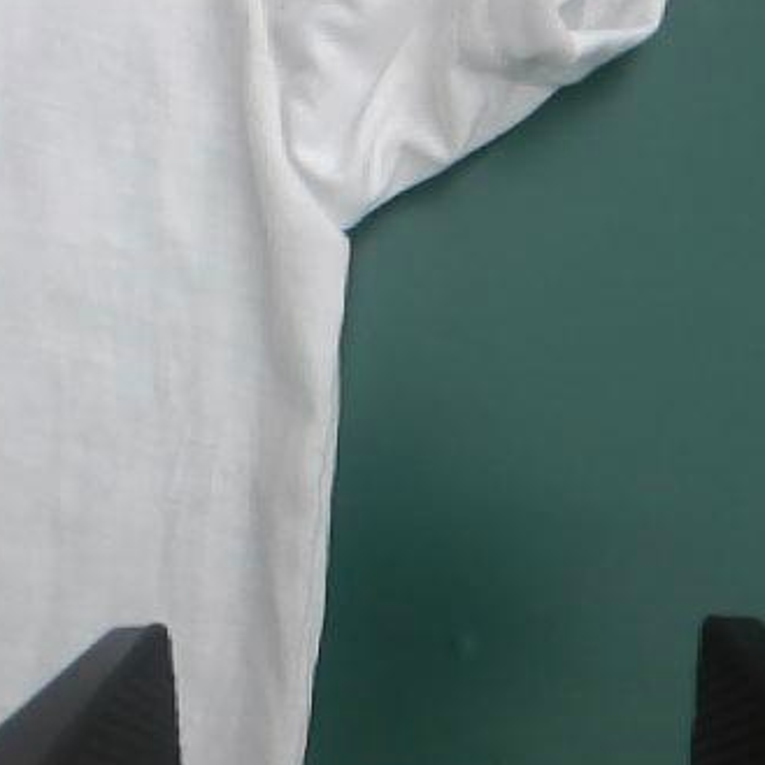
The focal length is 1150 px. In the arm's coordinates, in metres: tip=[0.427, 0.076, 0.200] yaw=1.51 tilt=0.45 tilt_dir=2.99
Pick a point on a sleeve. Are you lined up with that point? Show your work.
Sleeve: pixel (426, 19)
Spot straight below the gripper: (387, 606)
Gap right in the image: about 0.004 m
Gap up in the image: about 0.125 m
Image right, in the arm's axes = (cos(yaw), sin(yaw)) = (cos(1.51), sin(1.51)) = (0.061, 0.998)
Image up, in the arm's axes = (-sin(yaw), cos(yaw)) = (-0.998, 0.061)
Move = gap right * image right + gap up * image up = 0.004 * (0.061, 0.998) + 0.125 * (-0.998, 0.061) = (-0.125, 0.012) m
Goal = tip + move = (0.427, 0.076) + (-0.125, 0.012) = (0.302, 0.088) m
Distance to move = sqrt((-0.125)^2 + 0.012^2) = 0.126 m
Lined up (within 0.02 m)? 0.126 >= 0.02, so no
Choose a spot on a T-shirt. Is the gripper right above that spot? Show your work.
T-shirt: pixel (24, 163)
Spot straight below the gripper: (387, 606)
Gap right in the image: about -0.078 m
Gap up in the image: about 0.089 m
Image right, in the arm's axes = (cos(yaw), sin(yaw)) = (cos(1.51), sin(1.51)) = (0.061, 0.998)
Image up, in the arm's axes = (-sin(yaw), cos(yaw)) = (-0.998, 0.061)
Move = gap right * image right + gap up * image up = -0.078 * (0.061, 0.998) + 0.089 * (-0.998, 0.061) = (-0.094, -0.072) m
Goal = tip + move = (0.427, 0.076) + (-0.094, -0.072) = (0.333, 0.004) m
Distance to move = sqrt((-0.094)^2 + (-0.072)^2) = 0.118 m
Lined up (within 0.02 m)? 0.118 >= 0.02, so no
